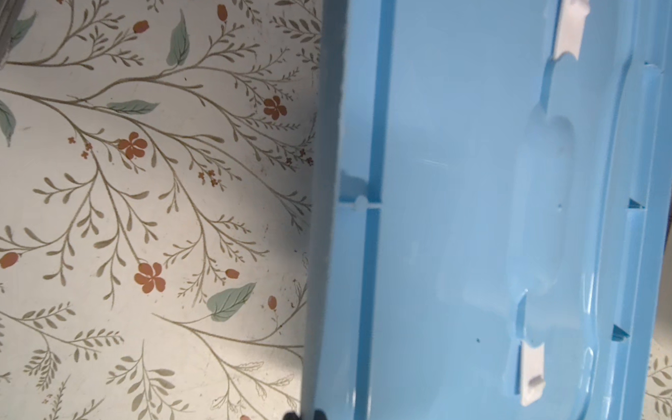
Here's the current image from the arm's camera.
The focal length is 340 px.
Is the blue lid located at (500, 226) nearer to the point the photo was taken from than the floral table located at (108, 195)? (Y/N)

Y.

What's the depth of point (577, 330) in this frame?

I'd say 6.8 in.

how far apart the blue lid located at (500, 226) and the floral table located at (108, 195)

8.3 in

Say whether point (512, 299) is located less than 2 in from the camera that shot this. (Y/N)

N.

